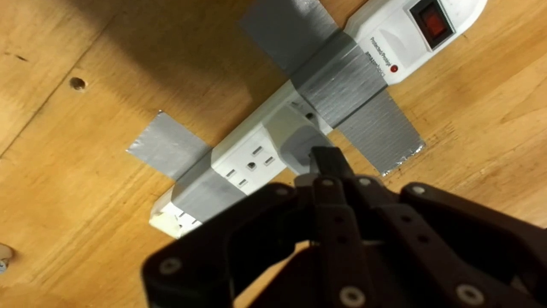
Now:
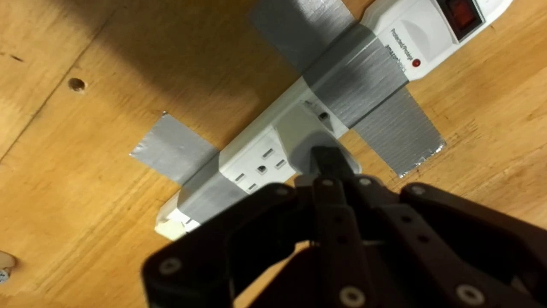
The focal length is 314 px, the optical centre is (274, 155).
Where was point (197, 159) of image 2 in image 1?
[191, 156]
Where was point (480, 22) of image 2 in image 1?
[451, 32]
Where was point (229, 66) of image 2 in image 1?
[221, 68]
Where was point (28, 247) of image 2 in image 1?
[26, 239]
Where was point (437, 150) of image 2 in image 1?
[417, 150]
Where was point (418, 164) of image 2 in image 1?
[399, 163]
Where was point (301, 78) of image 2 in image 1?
[288, 80]
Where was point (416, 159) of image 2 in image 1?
[398, 159]
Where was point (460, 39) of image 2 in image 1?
[433, 48]
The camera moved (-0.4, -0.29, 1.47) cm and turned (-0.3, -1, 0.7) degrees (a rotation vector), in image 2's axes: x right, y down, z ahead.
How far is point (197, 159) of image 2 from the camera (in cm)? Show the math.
Same point in image 1: (191, 156)
Lens distortion: small
Without the rotation = (191, 156) rotated by (0.3, 1, -0.7) degrees = (197, 155)
Shift in y = 155 - 159 = -4 px, too small to triangulate
Estimated depth ≈ 24.5 cm
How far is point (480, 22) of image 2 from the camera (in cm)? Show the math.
Same point in image 1: (451, 32)
Lens distortion: small
Without the rotation = (451, 32) rotated by (0.3, 1, -0.7) degrees = (457, 27)
Shift in x = 457 - 480 = -23 px
Pixels from centre = 457 - 274 = 183 px
Depth = (focal length × move right - pixels from centre × move ahead) / shift = (314 × (-0.4) - 183 × 1.47) / (-23) = (-125.6 - 269.01) / (-23) = -394.61 / (-23) = 17.2 cm
